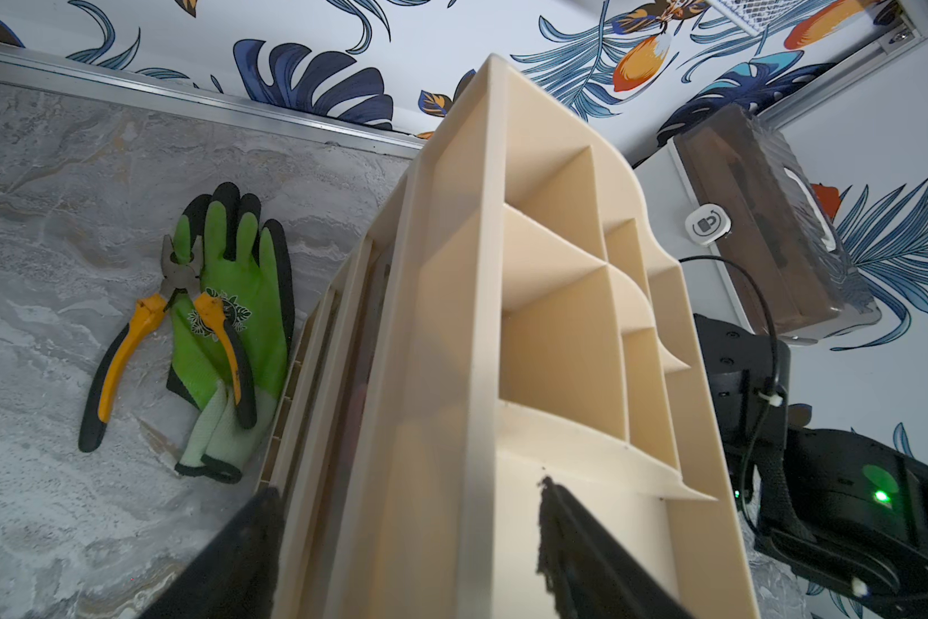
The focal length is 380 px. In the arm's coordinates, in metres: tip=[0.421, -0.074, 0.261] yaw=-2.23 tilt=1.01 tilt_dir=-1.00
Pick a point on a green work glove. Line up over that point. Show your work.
Green work glove: at (266, 334)
Where the gripper would land: (414, 508)
Error right in the image: about -0.021 m
Error up in the image: about 0.118 m
Image right, in the arm's axes = (cos(yaw), sin(yaw)) = (cos(-2.23), sin(-2.23)) = (-0.612, -0.790)
Image up, in the arm's axes = (-sin(yaw), cos(yaw)) = (0.790, -0.612)
Move = error right * image right + error up * image up = -0.021 * (-0.612, -0.790) + 0.118 * (0.790, -0.612) = (0.106, -0.056) m
New position = tip + move = (0.421, -0.074) + (0.106, -0.056) = (0.527, -0.130) m
Length of the move = sqrt(0.106^2 + (-0.056)^2) = 0.120 m
Already lined up (within 0.02 m)? 0.120 >= 0.02, so no
